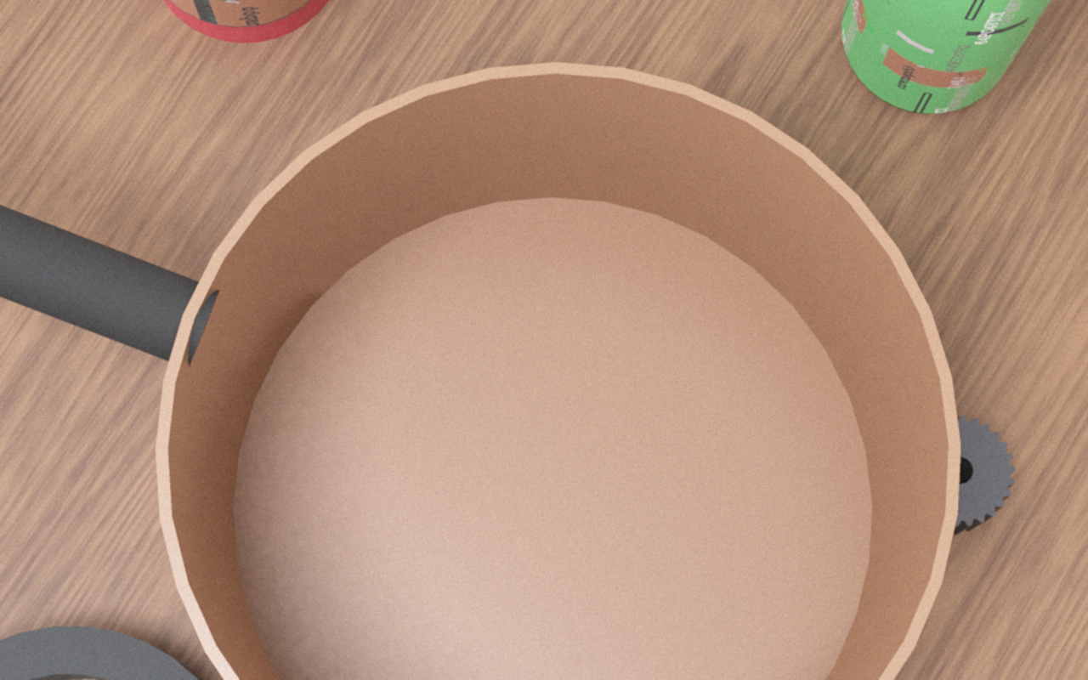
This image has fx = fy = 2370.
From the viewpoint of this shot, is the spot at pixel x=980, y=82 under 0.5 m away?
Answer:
no
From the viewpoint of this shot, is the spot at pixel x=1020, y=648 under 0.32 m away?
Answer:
no
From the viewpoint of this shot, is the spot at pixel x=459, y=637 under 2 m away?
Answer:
yes
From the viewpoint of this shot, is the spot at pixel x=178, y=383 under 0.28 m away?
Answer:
no
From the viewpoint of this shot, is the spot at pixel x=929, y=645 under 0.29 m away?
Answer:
no
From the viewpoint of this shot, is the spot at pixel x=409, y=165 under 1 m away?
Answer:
yes
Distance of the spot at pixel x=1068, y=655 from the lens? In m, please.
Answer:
0.694
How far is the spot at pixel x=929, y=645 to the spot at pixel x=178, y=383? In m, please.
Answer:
0.240
